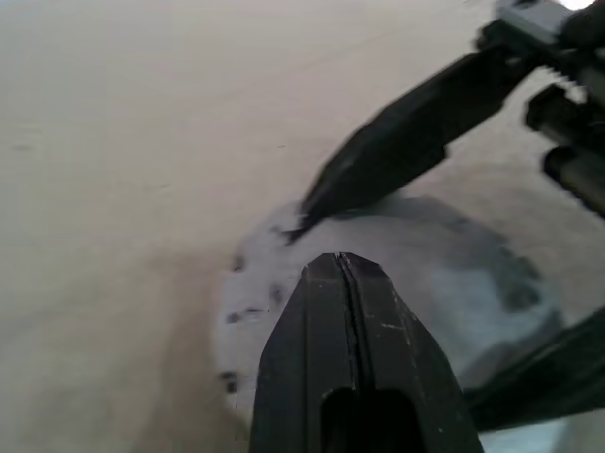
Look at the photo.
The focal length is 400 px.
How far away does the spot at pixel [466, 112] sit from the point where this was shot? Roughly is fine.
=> 5 in
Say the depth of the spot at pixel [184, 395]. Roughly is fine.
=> 5 in
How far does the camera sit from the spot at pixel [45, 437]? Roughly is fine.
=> 4 in
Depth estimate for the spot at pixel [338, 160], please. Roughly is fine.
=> 5 in
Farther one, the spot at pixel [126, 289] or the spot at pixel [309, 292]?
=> The spot at pixel [126, 289]
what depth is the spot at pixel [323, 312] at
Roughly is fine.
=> 3 in
